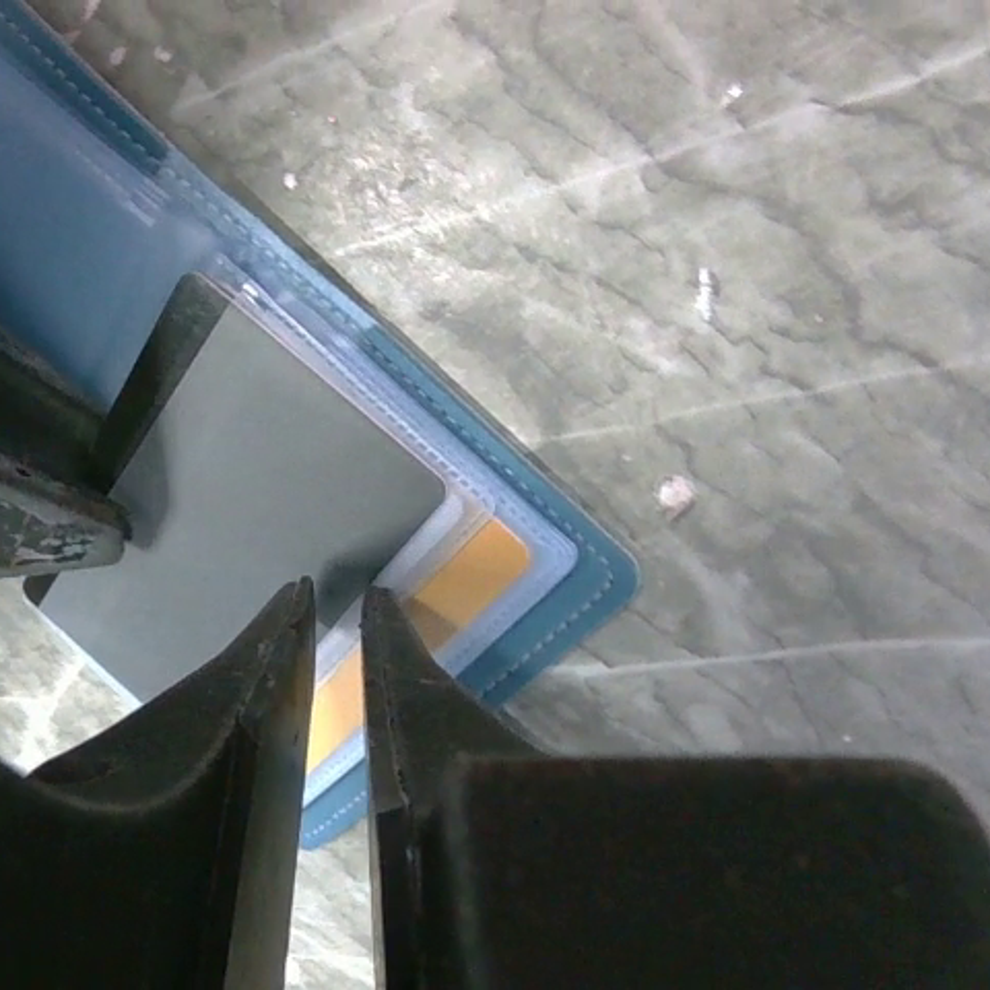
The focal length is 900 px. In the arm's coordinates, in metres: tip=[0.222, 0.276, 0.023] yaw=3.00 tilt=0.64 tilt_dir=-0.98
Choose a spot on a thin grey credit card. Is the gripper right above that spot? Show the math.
Thin grey credit card: at (271, 489)
Going straight down, the gripper lands at: (370, 568)
Error right in the image ≈ -0.017 m
Error up in the image ≈ 0.015 m
Image right, in the arm's axes = (cos(yaw), sin(yaw)) = (cos(3.00), sin(3.00)) = (-0.990, 0.141)
Image up, in the arm's axes = (-sin(yaw), cos(yaw)) = (-0.141, -0.990)
Move = error right * image right + error up * image up = -0.017 * (-0.990, 0.141) + 0.015 * (-0.141, -0.990) = (0.015, -0.017) m
New position = tip + move = (0.222, 0.276) + (0.015, -0.017) = (0.237, 0.259) m
Length of the move = sqrt(0.015^2 + (-0.017)^2) = 0.023 m
Lined up (within 0.02 m)? 0.023 >= 0.02, so no
